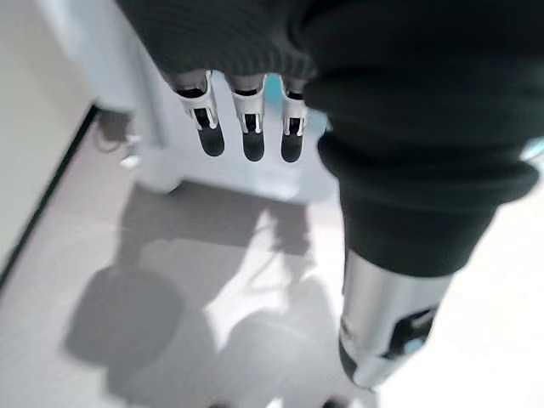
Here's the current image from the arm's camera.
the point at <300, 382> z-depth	54.6 cm.
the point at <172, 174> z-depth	50.3 cm.
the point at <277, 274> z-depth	60.4 cm.
